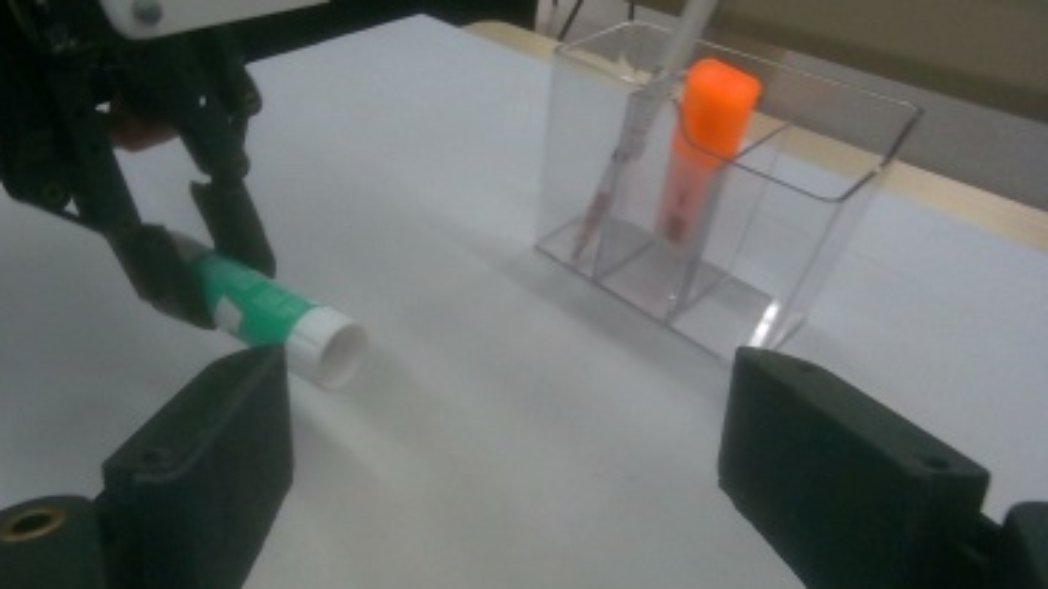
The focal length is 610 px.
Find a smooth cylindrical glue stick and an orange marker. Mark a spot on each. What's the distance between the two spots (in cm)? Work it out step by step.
Smooth cylindrical glue stick: at (263, 314), depth ≈ 20.3 cm
Orange marker: at (722, 91), depth ≈ 21.0 cm
Offset in the image plane ≈ 17.4 cm
Depth offset = 21.0 − 20.3 = 0.7 cm
Distance = √(offset in the image plane² + depth offset²) = √(17.4² + 0.7²) = 17.4 cm
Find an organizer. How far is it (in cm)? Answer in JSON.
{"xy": [725, 280], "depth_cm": 24.6}
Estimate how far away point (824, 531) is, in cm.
7.7
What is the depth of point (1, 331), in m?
0.28
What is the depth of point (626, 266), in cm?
28.3
